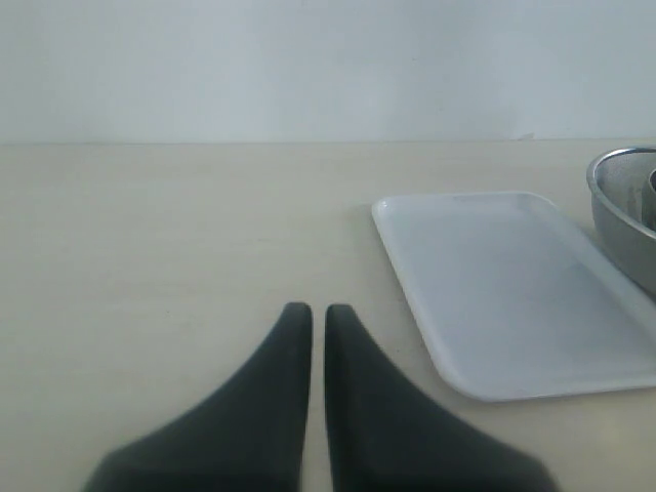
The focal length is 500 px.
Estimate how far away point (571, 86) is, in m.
0.674
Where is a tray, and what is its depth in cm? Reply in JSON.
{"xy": [525, 313], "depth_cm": 39.6}
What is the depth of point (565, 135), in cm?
71.4
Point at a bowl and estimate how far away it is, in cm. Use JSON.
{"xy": [618, 174], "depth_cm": 48.1}
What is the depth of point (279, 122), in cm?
66.4
